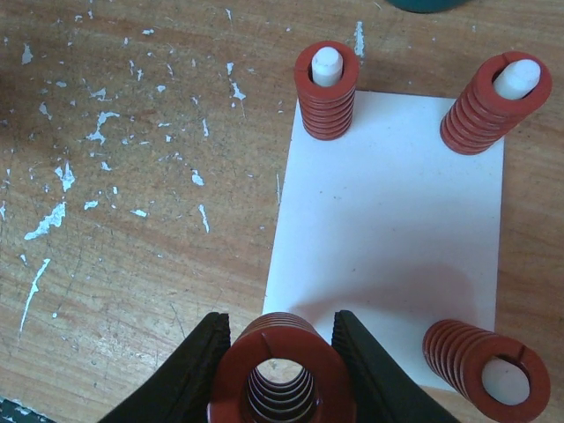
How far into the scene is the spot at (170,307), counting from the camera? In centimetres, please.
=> It's roughly 21.2 centimetres from the lens.
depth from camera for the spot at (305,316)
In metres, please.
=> 0.186 metres from the camera.
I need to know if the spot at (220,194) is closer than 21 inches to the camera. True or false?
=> True
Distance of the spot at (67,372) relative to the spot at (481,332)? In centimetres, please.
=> I'd say 23.5 centimetres.
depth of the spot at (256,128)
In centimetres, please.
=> 22.7 centimetres from the camera.
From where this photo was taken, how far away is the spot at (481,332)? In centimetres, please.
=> About 13.9 centimetres from the camera.
